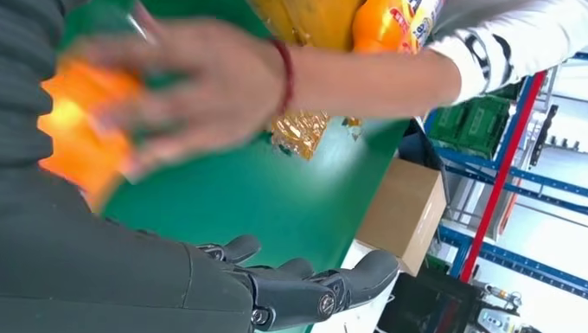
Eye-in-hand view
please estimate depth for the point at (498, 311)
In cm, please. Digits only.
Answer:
385.7
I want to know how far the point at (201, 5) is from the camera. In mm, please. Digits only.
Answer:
349
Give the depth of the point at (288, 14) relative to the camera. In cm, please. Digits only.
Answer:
43.7
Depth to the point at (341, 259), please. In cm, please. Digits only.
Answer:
79.4
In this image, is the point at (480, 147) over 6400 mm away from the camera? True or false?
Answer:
false
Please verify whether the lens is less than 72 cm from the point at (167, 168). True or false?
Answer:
true
